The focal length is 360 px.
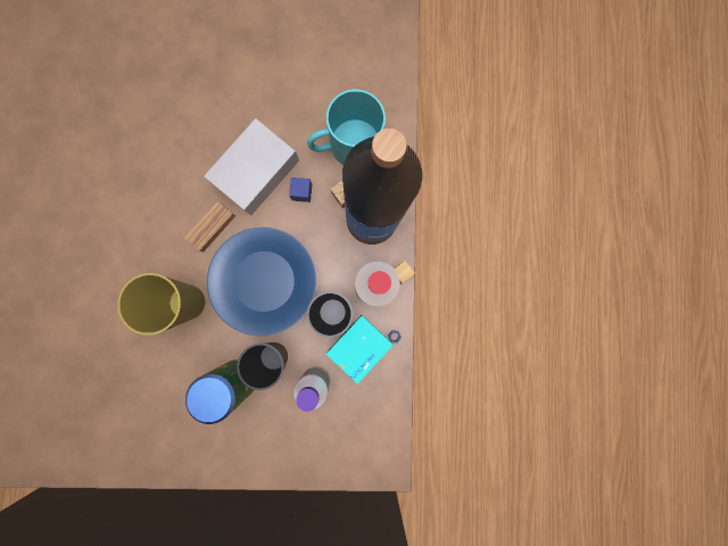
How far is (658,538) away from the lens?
1.511 m

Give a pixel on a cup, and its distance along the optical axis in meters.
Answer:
(158,304), 0.577 meters

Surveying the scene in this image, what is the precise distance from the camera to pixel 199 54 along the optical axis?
63.9 centimetres

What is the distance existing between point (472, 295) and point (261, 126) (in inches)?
47.19

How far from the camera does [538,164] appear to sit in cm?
159.8

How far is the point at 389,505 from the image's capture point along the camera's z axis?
2.667ft

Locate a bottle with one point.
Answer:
(377,283)

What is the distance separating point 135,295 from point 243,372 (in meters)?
0.191

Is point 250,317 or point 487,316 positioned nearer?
point 250,317

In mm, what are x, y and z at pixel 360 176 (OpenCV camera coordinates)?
(-4, -97, 366)

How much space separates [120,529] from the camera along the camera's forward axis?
0.708 meters

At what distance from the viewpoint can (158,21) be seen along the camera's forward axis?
2.103 ft

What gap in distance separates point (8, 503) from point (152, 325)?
1665 mm

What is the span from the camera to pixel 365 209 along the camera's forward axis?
15.48 inches

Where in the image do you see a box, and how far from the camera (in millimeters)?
(360, 349), 585 millimeters

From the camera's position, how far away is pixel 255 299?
2.004 feet

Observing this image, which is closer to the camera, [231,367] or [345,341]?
[231,367]

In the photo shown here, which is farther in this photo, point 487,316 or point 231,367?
point 487,316

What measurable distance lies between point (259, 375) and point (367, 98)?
0.459 m

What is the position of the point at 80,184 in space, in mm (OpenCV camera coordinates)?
(-483, -150, 619)
